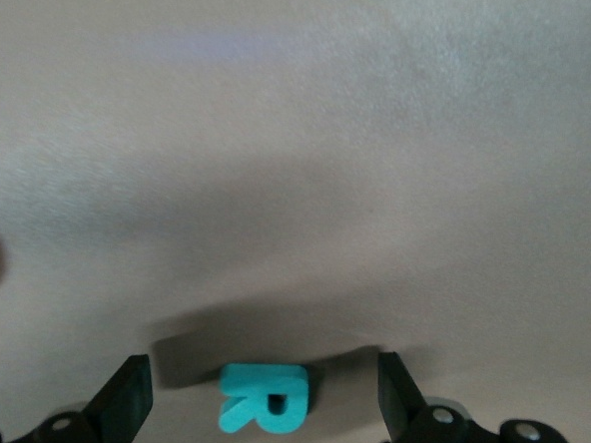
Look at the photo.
What depth would a depth sensor at the camera report for the spot at <322, 271> (m)? -> 0.145
What depth does the camera see the spot at <202, 176> at (m)? -> 0.137
Can you tell how far the spot at <289, 328> is from the camera (m)? -> 0.150
Can you estimate how far the spot at <397, 212> is from the spot at <289, 328> (m)? -> 0.061
Check whether the distance from the camera to the spot at <340, 127> exceeds 0.28 metres. -> no
distance camera the spot at <397, 212>
Report lengths in m. -> 0.141
